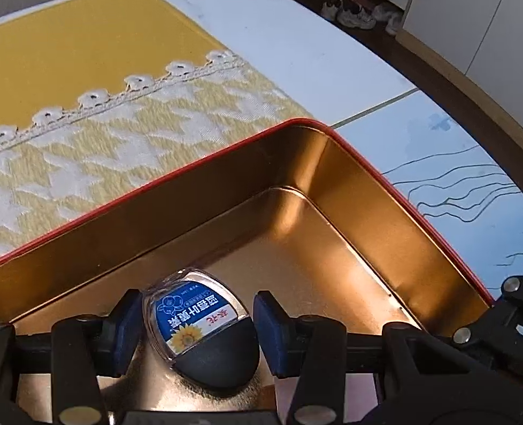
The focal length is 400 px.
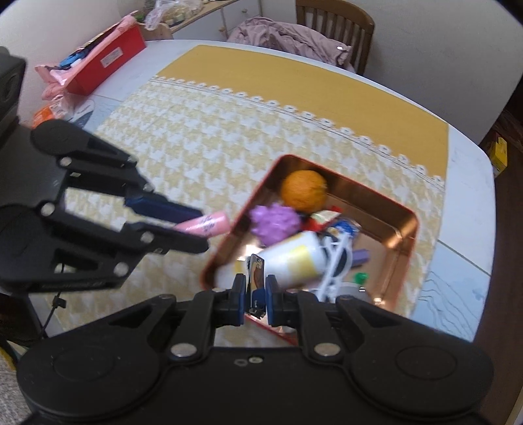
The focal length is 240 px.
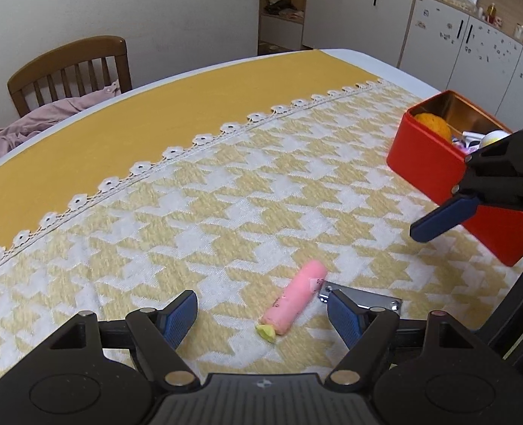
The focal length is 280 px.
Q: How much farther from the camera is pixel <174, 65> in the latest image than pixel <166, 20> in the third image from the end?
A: 0.690 m
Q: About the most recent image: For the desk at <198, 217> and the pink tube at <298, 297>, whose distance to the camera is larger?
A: The desk
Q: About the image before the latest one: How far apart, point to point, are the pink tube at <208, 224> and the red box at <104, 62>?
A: Approximately 0.780 m
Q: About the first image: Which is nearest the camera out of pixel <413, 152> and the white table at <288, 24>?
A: Pixel <413, 152>
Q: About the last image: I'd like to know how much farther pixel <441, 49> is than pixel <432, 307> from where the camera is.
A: Approximately 1.239 m
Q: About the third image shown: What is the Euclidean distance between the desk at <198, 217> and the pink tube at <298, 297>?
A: Approximately 0.101 m
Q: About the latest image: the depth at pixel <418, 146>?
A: Approximately 0.232 m
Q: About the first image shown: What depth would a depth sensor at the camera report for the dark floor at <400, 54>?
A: Approximately 1.802 m
